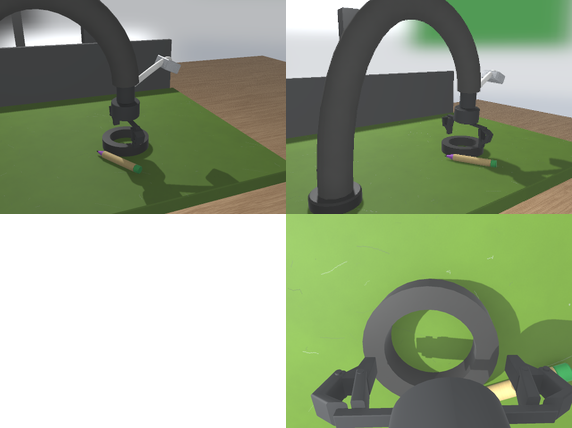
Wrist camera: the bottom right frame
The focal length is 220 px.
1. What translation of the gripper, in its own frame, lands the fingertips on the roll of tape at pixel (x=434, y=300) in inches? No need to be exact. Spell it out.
zero inches left, two inches up, zero inches forward
